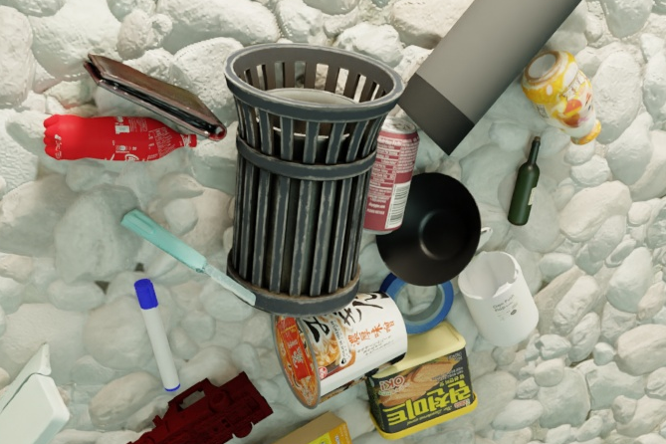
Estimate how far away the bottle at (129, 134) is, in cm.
86.6
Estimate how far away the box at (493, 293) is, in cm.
108.1
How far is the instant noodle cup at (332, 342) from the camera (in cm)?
103.9
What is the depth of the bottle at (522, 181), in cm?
105.0
